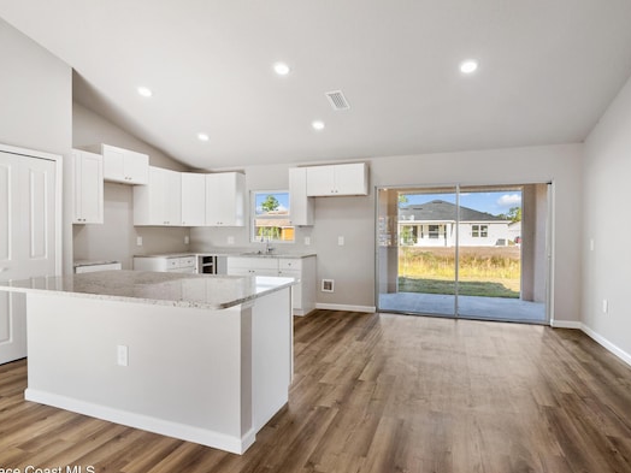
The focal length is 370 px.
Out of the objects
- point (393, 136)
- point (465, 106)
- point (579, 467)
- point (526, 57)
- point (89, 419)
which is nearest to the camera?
point (579, 467)

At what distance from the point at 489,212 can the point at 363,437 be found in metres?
4.35

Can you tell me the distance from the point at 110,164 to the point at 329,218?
10.3 ft

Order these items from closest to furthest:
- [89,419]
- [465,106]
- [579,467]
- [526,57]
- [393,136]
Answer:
[579,467] → [89,419] → [526,57] → [465,106] → [393,136]

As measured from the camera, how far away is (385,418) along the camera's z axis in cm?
244

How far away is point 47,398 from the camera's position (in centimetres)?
262

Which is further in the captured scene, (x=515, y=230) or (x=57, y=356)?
(x=515, y=230)

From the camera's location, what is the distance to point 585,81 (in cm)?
360

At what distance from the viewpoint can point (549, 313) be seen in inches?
194

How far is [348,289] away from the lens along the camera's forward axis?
228 inches

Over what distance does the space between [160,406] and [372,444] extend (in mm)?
1296

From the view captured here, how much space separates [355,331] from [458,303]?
1.76 metres

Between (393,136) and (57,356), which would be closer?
(57,356)

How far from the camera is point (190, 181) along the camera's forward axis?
6.04 m

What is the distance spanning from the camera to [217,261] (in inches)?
251

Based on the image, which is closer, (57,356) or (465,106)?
(57,356)

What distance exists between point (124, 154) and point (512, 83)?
15.4 feet

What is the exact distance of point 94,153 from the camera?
455 cm

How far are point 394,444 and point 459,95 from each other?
135 inches

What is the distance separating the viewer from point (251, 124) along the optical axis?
487 cm

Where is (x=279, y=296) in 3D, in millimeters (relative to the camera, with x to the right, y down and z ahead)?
(-249, 423, 2587)

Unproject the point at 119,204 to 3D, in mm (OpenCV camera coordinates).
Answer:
(-2813, -468, 5304)

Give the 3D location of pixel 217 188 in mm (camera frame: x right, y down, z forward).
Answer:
(-1612, -792, 6059)
